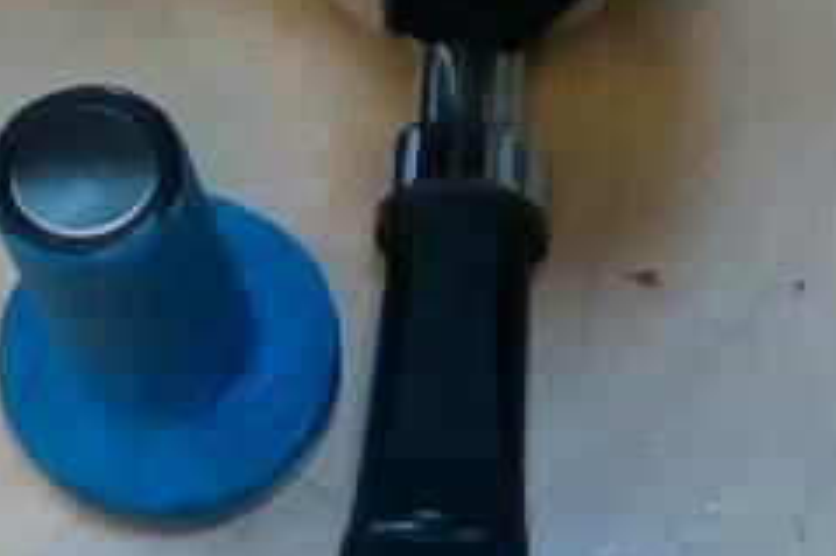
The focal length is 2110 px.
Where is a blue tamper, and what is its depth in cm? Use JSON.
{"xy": [166, 330], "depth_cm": 27.7}
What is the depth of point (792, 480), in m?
0.314
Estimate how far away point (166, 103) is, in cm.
34.1
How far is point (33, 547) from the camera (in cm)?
31.2
